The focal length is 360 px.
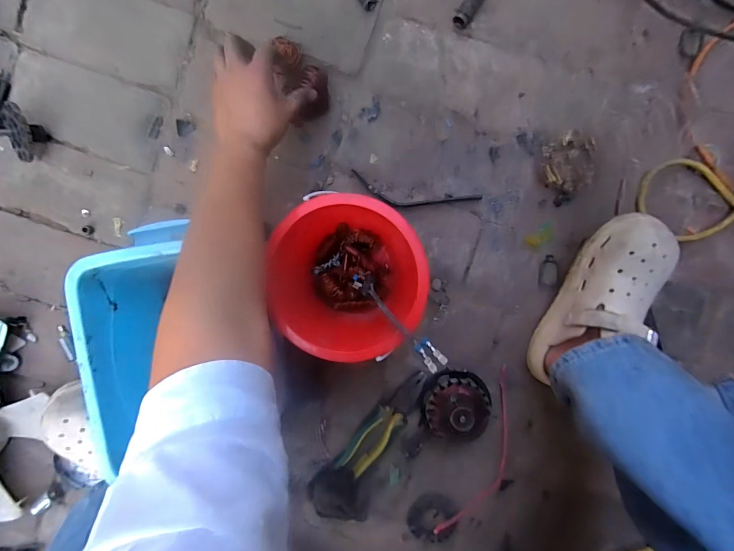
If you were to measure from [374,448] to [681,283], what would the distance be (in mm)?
505

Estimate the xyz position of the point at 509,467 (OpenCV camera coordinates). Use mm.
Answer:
(219, 294, 547)

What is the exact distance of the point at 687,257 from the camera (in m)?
0.514

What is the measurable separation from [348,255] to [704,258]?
511mm

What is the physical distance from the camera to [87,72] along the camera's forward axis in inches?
20.29

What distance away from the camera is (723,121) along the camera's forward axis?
51.1 centimetres

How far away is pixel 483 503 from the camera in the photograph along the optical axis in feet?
1.796

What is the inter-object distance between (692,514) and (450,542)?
39.4 cm

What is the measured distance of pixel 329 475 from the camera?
1.719ft

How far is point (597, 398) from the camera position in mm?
350

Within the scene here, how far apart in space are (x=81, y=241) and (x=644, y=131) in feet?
2.706

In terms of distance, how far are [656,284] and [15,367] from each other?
896 mm

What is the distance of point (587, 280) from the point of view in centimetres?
45.7

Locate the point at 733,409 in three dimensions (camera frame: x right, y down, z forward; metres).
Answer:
(0.367, 0.134, 0.358)

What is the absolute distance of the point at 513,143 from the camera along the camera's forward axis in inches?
20.25

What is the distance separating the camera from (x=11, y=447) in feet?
1.823

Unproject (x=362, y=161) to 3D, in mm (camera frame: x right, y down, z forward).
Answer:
(-6, -165, 517)

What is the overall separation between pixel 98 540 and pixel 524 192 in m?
0.554
